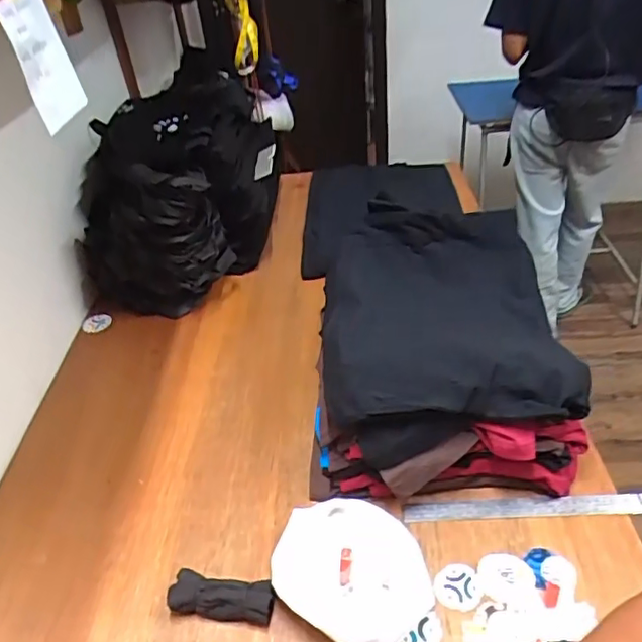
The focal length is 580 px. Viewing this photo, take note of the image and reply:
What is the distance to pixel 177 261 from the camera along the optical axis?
1093 mm

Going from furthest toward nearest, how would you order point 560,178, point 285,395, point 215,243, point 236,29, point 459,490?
point 560,178
point 236,29
point 215,243
point 285,395
point 459,490

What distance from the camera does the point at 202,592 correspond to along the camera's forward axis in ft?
2.275

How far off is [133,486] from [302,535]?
11.21 inches

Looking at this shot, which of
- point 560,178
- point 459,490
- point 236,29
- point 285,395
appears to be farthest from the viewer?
point 560,178

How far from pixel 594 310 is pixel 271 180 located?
1.718 meters

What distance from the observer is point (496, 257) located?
1062mm

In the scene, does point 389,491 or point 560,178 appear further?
point 560,178

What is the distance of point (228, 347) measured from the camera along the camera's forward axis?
1.080 meters

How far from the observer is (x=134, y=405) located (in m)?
0.974

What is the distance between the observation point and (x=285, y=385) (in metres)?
1.012

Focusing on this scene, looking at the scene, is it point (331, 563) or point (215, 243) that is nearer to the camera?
point (331, 563)

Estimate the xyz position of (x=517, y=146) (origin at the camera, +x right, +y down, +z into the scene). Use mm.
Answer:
(656, -582, 1945)

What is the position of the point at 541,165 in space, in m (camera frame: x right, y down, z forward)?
(0.721, -0.510, 1.902)

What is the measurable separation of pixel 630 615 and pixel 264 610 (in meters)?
0.426

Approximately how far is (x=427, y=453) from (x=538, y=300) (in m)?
0.353

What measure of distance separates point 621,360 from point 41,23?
7.169 feet

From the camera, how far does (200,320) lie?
3.773 ft

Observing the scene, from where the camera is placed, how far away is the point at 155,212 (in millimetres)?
1025

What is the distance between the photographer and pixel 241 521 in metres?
0.793

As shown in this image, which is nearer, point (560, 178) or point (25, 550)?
point (25, 550)

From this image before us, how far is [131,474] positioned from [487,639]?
53.8 centimetres

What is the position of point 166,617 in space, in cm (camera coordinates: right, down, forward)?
(-18.7, 35.7, 70.2)
